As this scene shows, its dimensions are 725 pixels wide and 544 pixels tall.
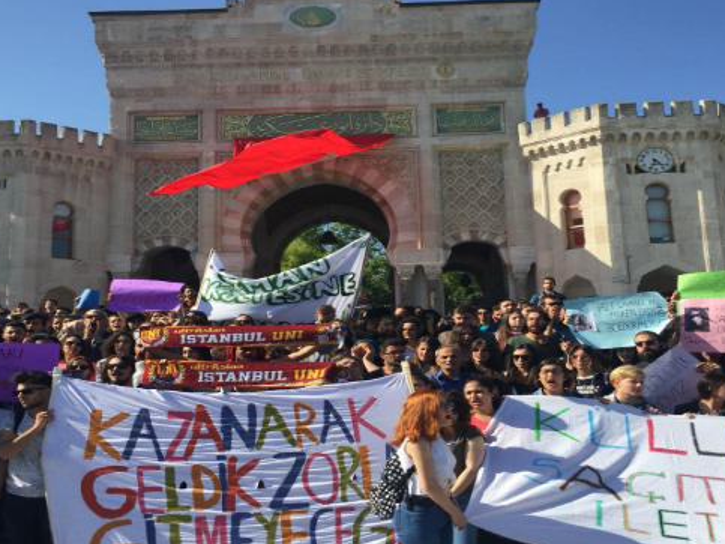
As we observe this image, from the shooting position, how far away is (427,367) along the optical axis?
6297 millimetres

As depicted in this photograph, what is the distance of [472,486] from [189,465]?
2098 mm

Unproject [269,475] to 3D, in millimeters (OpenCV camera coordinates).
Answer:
(-711, 1549, 4808)

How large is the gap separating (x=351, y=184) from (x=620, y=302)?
11.3 m

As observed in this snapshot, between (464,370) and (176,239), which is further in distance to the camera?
(176,239)

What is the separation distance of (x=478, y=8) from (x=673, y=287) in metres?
9.90

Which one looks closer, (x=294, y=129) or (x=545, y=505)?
(x=545, y=505)

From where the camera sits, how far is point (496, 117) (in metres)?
18.9

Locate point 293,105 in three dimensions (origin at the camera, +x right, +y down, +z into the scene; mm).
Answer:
(-2041, -4883, 18536)

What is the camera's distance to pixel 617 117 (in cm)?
1735

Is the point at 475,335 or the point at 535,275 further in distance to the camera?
the point at 535,275

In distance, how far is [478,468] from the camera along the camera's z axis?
14.2ft

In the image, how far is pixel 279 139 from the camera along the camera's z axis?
52.8ft

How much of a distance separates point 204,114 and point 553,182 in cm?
1030

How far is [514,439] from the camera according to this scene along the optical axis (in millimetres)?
4773

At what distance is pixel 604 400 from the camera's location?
4.95 meters

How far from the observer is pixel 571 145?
698 inches

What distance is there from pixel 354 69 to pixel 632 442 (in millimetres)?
15948

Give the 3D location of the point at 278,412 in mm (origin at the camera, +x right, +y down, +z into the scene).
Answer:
(-666, 1107, 4983)

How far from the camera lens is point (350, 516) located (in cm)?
475

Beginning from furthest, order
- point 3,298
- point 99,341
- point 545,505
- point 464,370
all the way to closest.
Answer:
1. point 3,298
2. point 99,341
3. point 464,370
4. point 545,505

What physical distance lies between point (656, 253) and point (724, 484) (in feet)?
44.9

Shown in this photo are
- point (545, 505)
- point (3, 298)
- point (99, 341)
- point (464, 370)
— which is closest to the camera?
point (545, 505)
